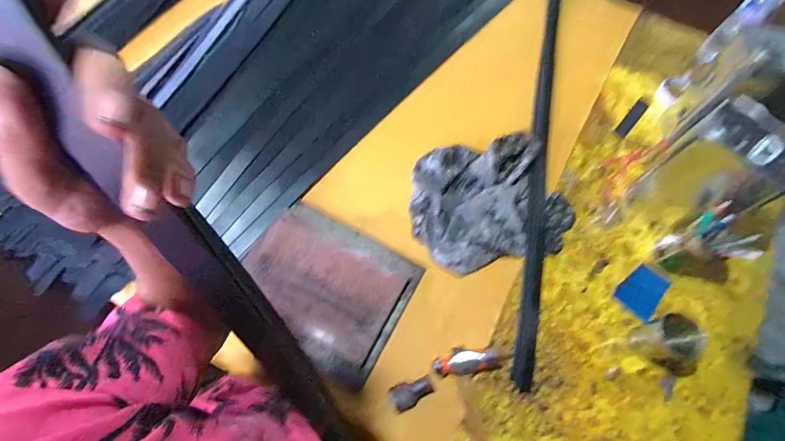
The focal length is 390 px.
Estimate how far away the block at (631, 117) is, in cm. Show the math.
Endpoints: (646, 99), (618, 136)
Physical span ≈ 11.0 cm
Span in pixels = √((646 - 618)² + (136 - 99)²) = 46 px
Depth = focal length · physical span / span in pixels = 390 · 11.0 / 46 = 93.3 cm
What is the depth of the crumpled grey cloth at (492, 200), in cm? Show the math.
Endpoints: (412, 233), (565, 198)
Physical span ≈ 31.4 cm
Span in pixels = √((565 - 412)² + (233 - 198)²) = 157 px
Depth = focal length · physical span / span in pixels = 390 · 31.4 / 157 = 78.0 cm
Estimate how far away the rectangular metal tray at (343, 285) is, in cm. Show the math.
Endpoints: (248, 249), (393, 330)
Physical span ≈ 30.3 cm
Span in pixels = √((393 - 248)² + (330 - 249)²) = 166 px
Depth = focal length · physical span / span in pixels = 390 · 30.3 / 166 = 71.2 cm
